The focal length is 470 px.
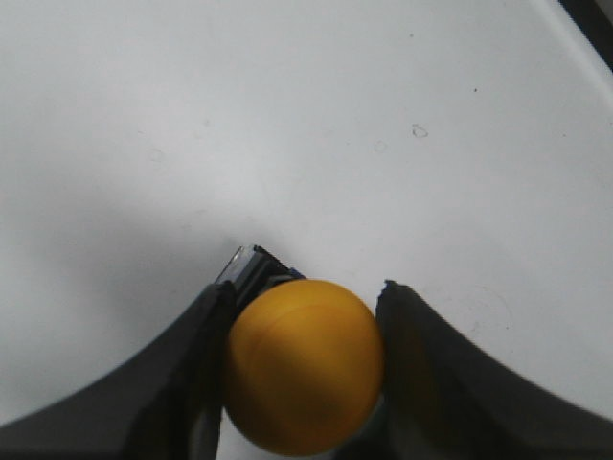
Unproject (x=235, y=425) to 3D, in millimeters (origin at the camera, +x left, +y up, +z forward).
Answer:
(17, -50, 109)

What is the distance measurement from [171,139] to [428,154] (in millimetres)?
127

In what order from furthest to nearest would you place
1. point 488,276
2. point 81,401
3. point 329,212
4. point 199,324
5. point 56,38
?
point 488,276
point 329,212
point 56,38
point 199,324
point 81,401

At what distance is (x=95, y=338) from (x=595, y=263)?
0.875 ft

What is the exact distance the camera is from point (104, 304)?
0.634ft

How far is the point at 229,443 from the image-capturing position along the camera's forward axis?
0.685 feet

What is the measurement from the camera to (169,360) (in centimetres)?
8.4

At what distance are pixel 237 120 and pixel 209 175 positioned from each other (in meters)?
0.028

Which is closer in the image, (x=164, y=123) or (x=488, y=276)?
(x=164, y=123)

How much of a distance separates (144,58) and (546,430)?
0.631ft

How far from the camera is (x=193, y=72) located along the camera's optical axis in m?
0.205

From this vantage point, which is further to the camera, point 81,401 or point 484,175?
point 484,175

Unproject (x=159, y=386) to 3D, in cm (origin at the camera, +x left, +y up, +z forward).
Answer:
(2.3, -2.8, 7.4)

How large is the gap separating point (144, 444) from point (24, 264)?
14.9 centimetres

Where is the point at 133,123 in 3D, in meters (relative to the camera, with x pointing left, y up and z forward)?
(0.073, 0.036, 0.197)

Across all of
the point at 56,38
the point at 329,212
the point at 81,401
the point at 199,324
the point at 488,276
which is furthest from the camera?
the point at 488,276

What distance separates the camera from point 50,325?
18.7cm

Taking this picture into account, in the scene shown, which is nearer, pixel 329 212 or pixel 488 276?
pixel 329 212

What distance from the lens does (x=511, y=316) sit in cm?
25.6

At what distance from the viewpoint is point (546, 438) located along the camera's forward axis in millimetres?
60

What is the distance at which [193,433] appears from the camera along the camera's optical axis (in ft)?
0.286

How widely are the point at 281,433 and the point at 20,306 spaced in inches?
5.24

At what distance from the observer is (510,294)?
10.07 inches
